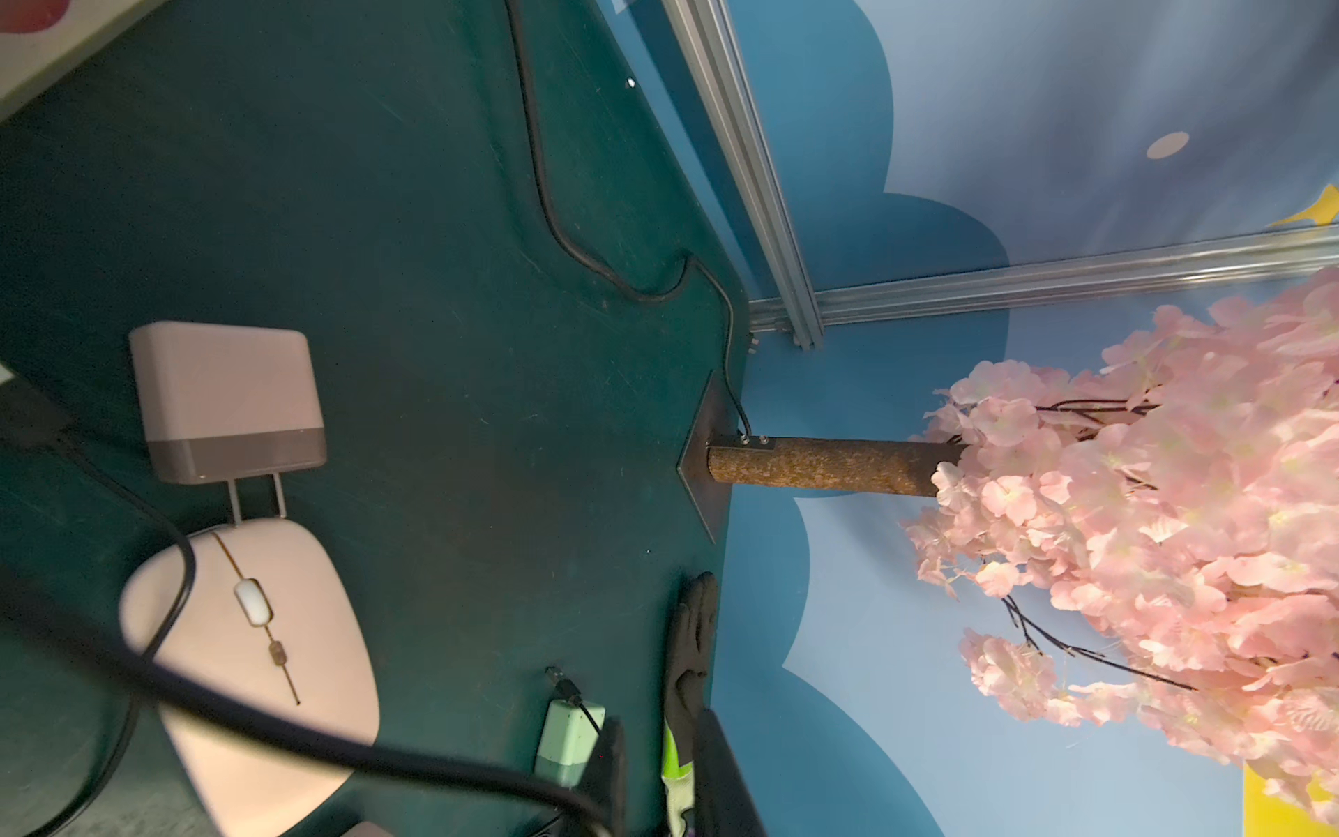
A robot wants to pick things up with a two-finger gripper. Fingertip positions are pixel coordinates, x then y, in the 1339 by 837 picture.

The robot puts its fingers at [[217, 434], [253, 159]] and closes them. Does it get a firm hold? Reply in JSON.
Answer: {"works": false, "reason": "finger_hits_object"}

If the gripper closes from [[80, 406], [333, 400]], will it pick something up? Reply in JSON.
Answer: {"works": true}

